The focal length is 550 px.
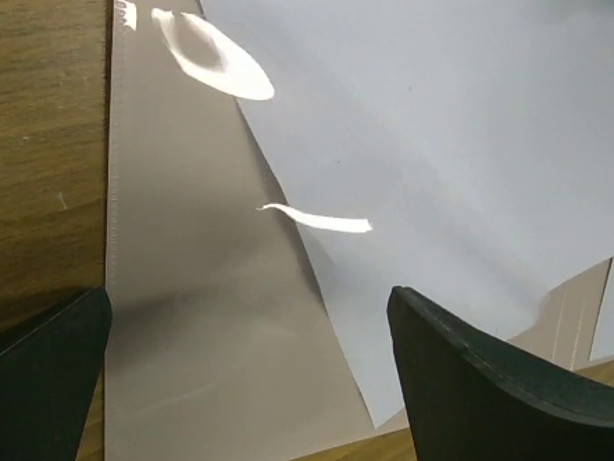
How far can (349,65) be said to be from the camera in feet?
0.60

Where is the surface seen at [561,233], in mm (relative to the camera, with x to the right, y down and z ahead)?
(125, 2, 276)

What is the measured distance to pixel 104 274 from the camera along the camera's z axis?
149 mm

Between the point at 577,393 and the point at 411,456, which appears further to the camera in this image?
the point at 411,456

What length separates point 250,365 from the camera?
0.606ft

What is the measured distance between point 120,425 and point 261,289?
61 millimetres

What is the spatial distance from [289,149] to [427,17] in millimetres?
73

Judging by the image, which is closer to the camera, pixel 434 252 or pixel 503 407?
pixel 503 407

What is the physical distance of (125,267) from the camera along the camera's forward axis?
0.15m

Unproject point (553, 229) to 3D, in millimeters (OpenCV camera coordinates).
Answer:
(119, 0, 271)

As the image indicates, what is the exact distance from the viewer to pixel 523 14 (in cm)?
22.7

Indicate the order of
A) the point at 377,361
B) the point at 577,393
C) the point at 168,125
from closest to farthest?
the point at 577,393
the point at 168,125
the point at 377,361

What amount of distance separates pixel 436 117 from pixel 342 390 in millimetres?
111

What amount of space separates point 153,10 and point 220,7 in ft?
0.07

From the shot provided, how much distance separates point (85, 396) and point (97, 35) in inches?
3.60

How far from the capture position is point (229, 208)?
168 mm

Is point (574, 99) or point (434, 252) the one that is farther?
point (574, 99)

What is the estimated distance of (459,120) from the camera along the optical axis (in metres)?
0.22

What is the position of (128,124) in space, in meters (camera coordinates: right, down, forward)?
(-0.049, -0.029, 0.145)

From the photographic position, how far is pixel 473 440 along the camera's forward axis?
3.69 inches

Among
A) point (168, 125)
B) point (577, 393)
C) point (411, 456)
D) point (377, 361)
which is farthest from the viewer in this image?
point (411, 456)

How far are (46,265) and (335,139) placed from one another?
0.327ft

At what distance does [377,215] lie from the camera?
8.01 inches
